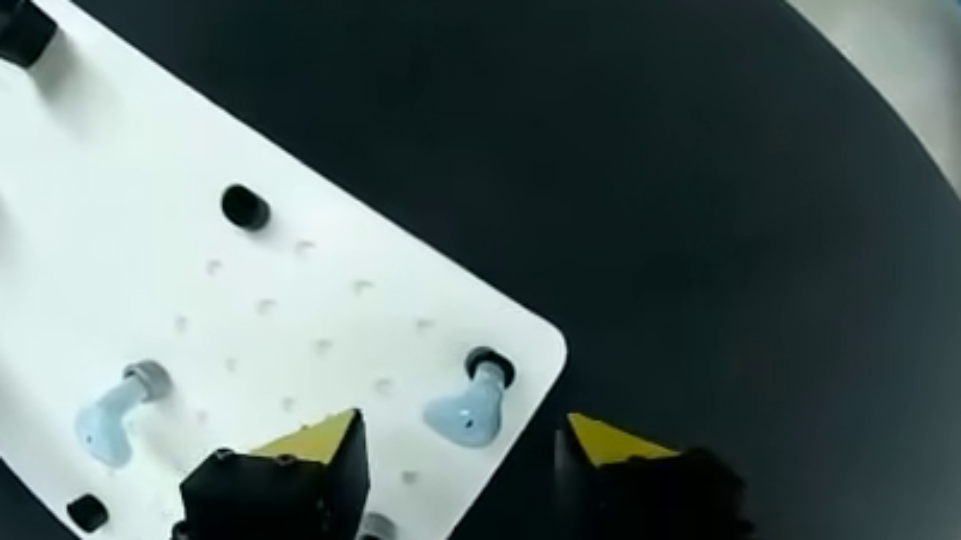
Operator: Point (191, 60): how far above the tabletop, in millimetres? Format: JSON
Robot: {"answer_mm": 0}
